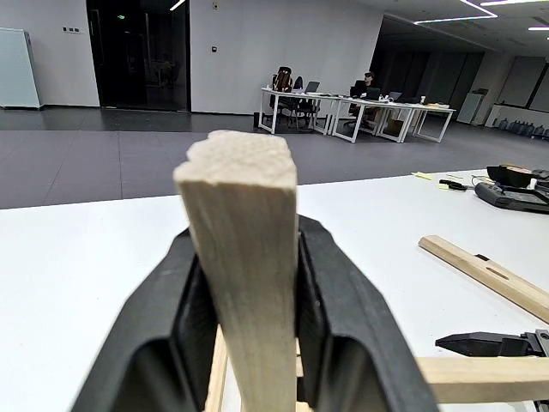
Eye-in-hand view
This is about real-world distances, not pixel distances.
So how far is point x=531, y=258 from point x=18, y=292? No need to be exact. 0.71 m.
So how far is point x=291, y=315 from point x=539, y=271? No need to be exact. 0.54 m.
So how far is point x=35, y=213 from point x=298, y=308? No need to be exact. 0.42 m.
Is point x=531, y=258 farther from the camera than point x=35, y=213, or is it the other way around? Point x=531, y=258.
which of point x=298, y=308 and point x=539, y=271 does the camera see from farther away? Point x=539, y=271.
